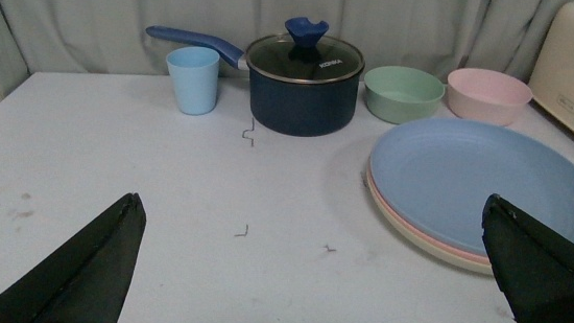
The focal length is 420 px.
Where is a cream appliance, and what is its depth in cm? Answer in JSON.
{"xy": [565, 83], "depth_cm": 60.8}
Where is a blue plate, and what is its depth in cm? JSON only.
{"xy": [437, 168], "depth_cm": 51.0}
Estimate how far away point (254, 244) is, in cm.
41.9
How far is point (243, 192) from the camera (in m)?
0.49
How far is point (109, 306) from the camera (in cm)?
8.4
